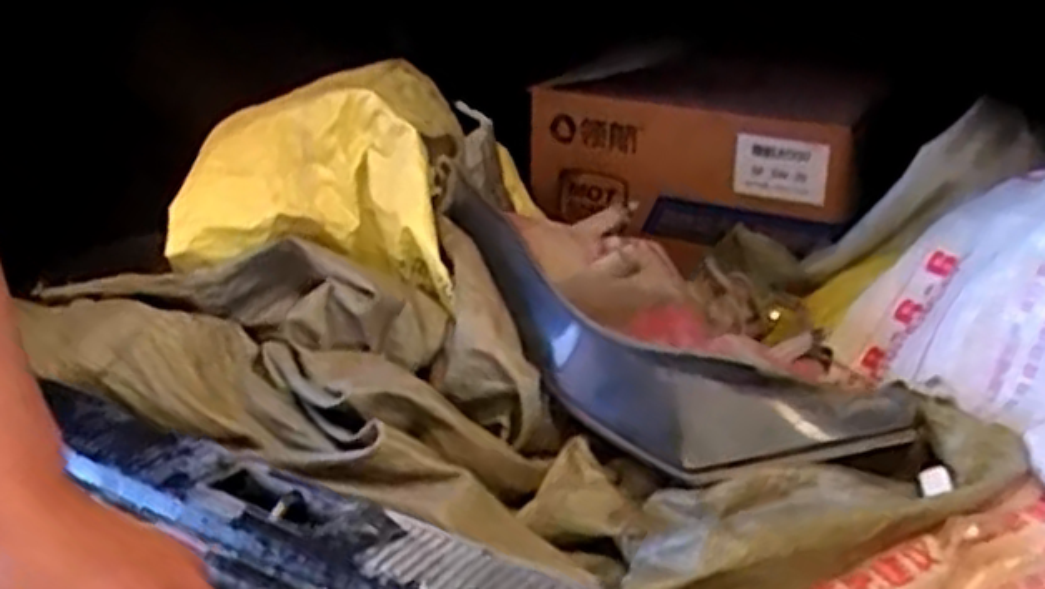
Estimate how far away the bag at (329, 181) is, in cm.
86.7
